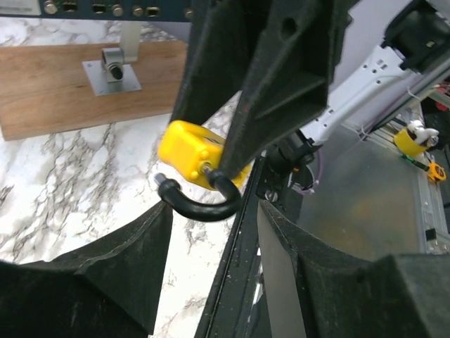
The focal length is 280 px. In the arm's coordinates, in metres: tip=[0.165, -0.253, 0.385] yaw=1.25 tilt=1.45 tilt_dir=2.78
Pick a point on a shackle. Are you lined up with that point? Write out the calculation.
Shackle: at (197, 210)
Where the gripper would land, going straight down: (215, 207)
Offset right in the image: about -0.016 m
Offset up in the image: about -0.017 m
Image right, in the arm's axes = (cos(yaw), sin(yaw)) = (cos(1.25), sin(1.25)) = (0.315, 0.949)
Image up, in the arm's axes = (-sin(yaw), cos(yaw)) = (-0.949, 0.315)
Move = offset right * image right + offset up * image up = -0.016 * (0.315, 0.949) + (-0.017) * (-0.949, 0.315) = (0.011, -0.021) m
New position = tip + move = (0.165, -0.253) + (0.011, -0.021) = (0.176, -0.274) m
Length of the move = sqrt(0.011^2 + (-0.021)^2) = 0.024 m
Lined up (within 0.02 m)? 0.024 >= 0.02, so no
